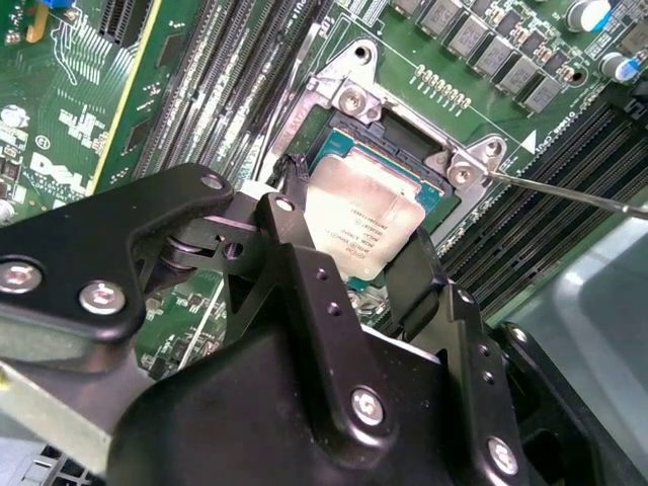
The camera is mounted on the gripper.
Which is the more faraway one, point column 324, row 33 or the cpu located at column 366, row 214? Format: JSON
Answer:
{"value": "cpu located at column 366, row 214"}
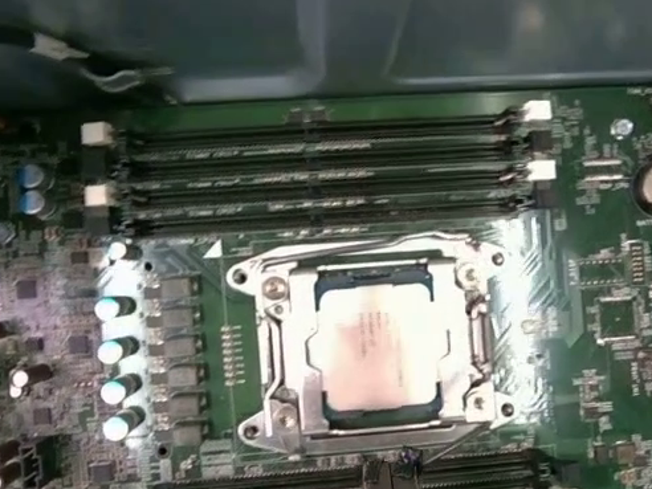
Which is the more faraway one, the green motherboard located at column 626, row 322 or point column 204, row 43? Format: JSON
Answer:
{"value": "green motherboard located at column 626, row 322"}
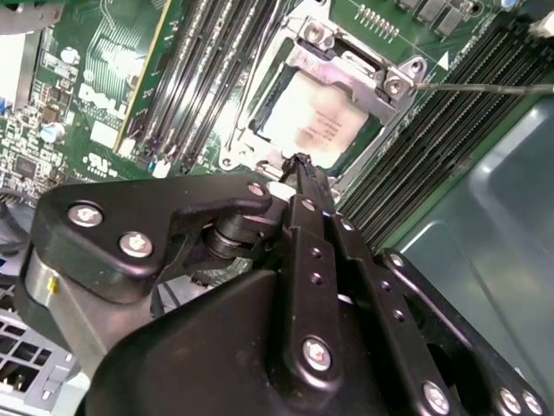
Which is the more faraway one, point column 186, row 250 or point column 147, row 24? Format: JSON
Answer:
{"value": "point column 147, row 24"}
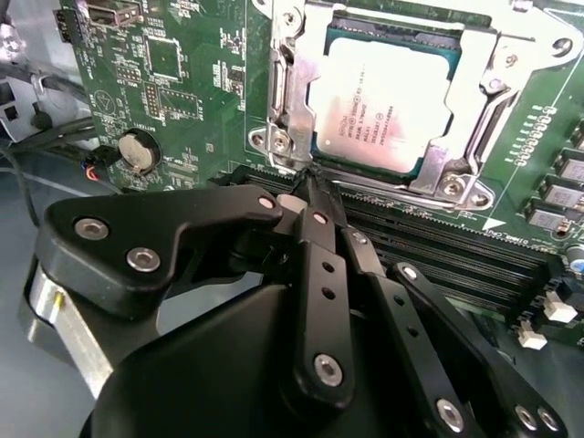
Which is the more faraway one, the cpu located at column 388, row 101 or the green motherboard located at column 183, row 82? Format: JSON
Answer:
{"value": "green motherboard"}
